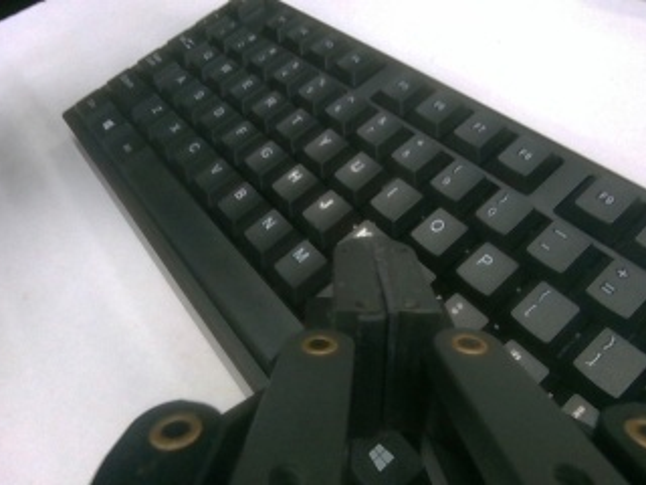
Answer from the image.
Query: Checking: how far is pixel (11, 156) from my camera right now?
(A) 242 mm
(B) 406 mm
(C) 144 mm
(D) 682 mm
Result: (A) 242 mm
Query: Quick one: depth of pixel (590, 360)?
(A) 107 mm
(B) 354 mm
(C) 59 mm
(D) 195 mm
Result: (A) 107 mm
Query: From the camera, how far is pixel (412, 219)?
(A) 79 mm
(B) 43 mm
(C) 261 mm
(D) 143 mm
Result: (D) 143 mm
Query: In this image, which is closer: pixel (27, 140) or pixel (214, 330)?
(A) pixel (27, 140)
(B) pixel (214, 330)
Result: (B) pixel (214, 330)
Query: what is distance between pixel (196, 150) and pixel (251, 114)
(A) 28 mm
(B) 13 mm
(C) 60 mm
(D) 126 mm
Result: (A) 28 mm
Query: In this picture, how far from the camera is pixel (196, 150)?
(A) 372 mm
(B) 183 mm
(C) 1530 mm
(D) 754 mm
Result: (B) 183 mm
